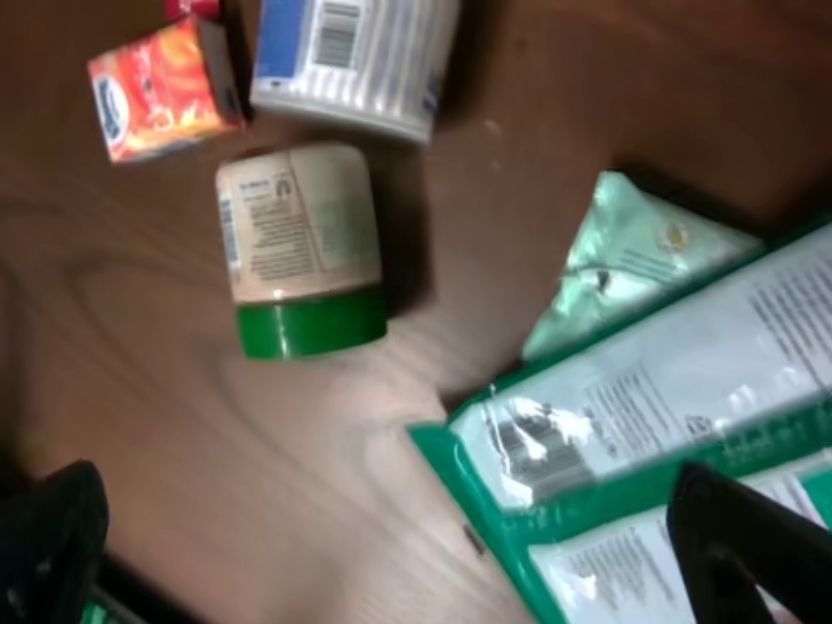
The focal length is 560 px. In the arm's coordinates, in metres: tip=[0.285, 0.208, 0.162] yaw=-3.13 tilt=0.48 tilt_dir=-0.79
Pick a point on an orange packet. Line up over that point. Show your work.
Orange packet: at (163, 78)
Where the gripper would land: (511, 353)
Offset right in the image ≈ -0.162 m
Offset up in the image ≈ 0.129 m
Image right, in the arm's axes = (cos(yaw), sin(yaw)) = (cos(-3.13), sin(-3.13)) = (-1.000, -0.012)
Image up, in the arm's axes = (-sin(yaw), cos(yaw)) = (0.012, -1.000)
Move = offset right × image right + offset up × image up = -0.162 × (-1.000, -0.012) + 0.129 × (0.012, -1.000) = (0.164, -0.127) m
New position = tip + move = (0.285, 0.208) + (0.164, -0.127) = (0.449, 0.081) m
Distance to move = √(0.164² + (-0.127)²) = 0.207 m
Lined up before moving (within 0.02 m)? 0.207 ≥ 0.02, so no
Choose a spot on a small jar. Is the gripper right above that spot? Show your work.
Small jar: at (299, 219)
Where the gripper would land: (511, 353)
Offset right in the image ≈ -0.073 m
Offset up in the image ≈ 0.058 m
Image right, in the arm's axes = (cos(yaw), sin(yaw)) = (cos(-3.13), sin(-3.13)) = (-1.000, -0.012)
Image up, in the arm's axes = (-sin(yaw), cos(yaw)) = (0.012, -1.000)
Move = offset right × image right + offset up × image up = -0.073 × (-1.000, -0.012) + 0.058 × (0.012, -1.000) = (0.074, -0.057) m
New position = tip + move = (0.285, 0.208) + (0.074, -0.057) = (0.359, 0.151) m
Distance to move = √(0.074² + (-0.057)²) = 0.093 m
Lined up (within 0.02 m)? 0.093 ≥ 0.02, so no
